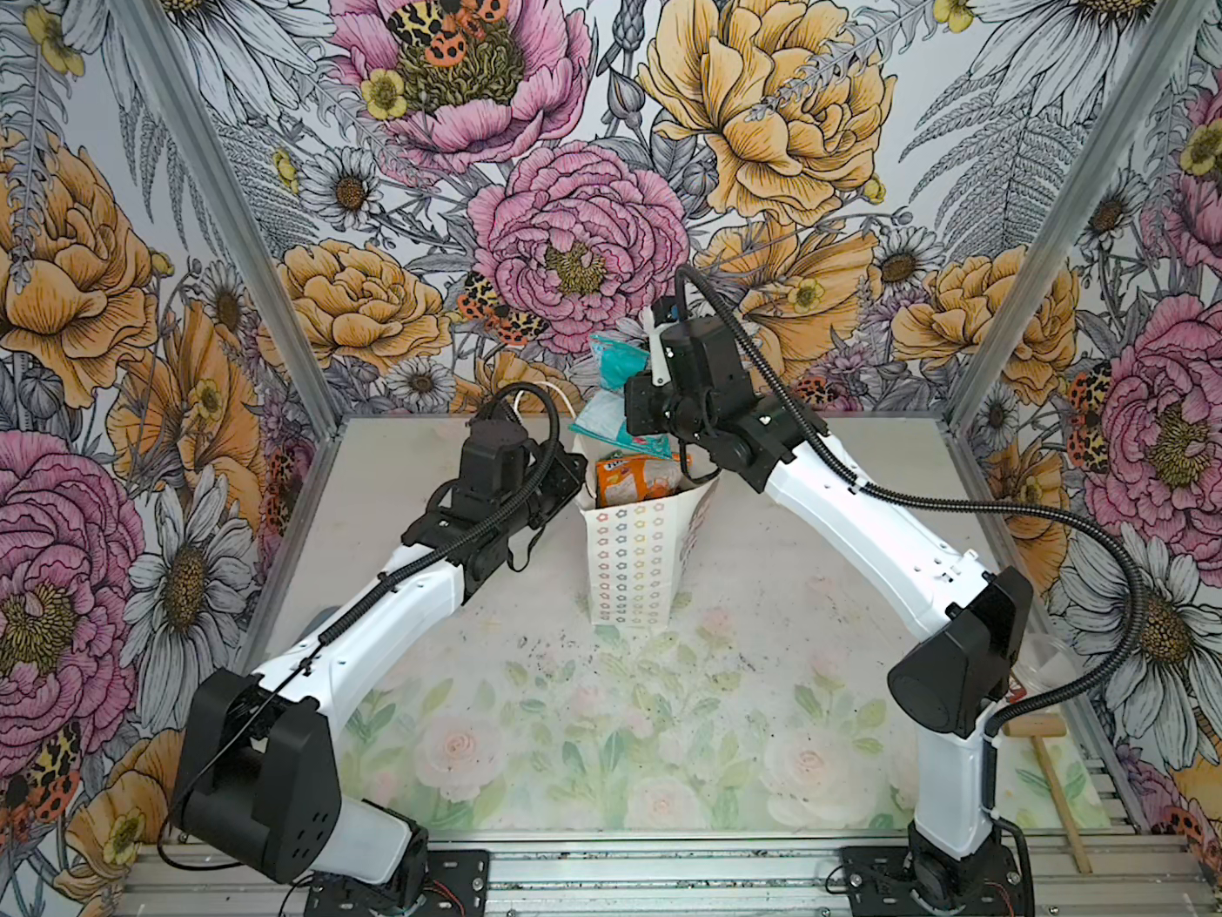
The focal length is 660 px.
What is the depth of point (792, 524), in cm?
110.1
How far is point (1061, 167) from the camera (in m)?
0.924
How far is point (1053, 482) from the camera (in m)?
1.013
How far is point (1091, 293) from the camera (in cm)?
93.5
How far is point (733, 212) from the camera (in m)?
0.971
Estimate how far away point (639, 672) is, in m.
0.923
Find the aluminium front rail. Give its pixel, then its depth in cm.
(516, 914), 74.8 cm
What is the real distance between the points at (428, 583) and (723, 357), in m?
0.325
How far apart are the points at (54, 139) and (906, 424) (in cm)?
126.8
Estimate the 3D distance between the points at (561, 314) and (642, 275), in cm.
15.2
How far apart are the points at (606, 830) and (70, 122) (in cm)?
97.2
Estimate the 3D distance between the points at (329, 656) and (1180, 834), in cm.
98.5
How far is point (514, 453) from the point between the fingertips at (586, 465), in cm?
20.7
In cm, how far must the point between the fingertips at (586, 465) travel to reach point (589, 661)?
29.1
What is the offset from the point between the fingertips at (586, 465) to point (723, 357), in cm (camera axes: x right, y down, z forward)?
13.6, -9.3, -24.4
